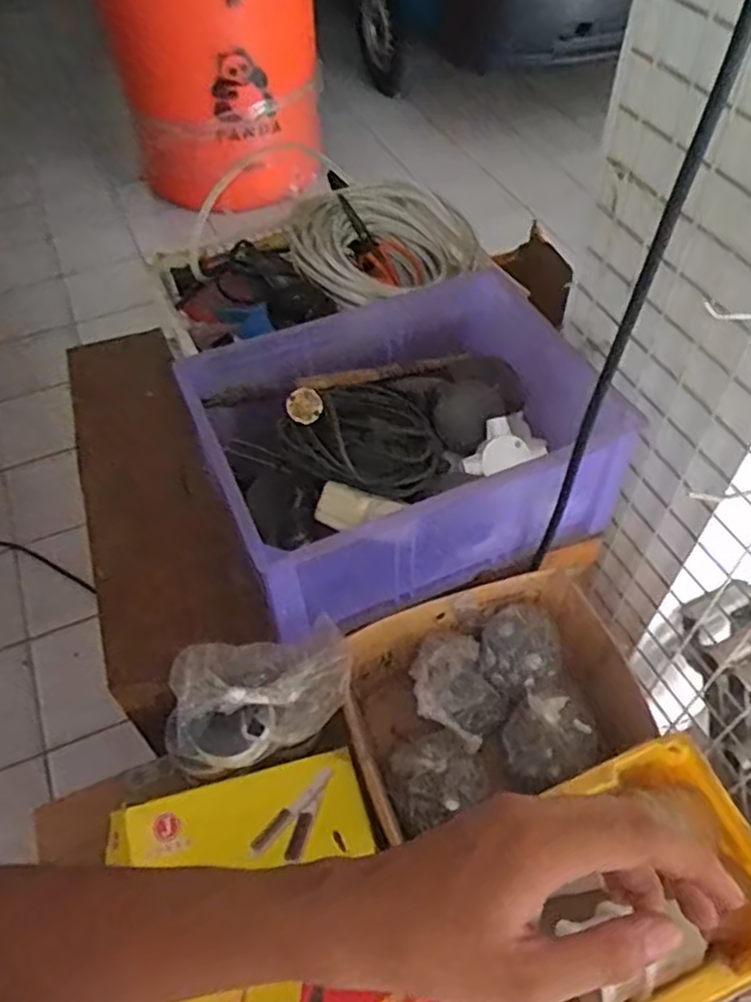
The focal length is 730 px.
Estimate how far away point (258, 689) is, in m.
0.688
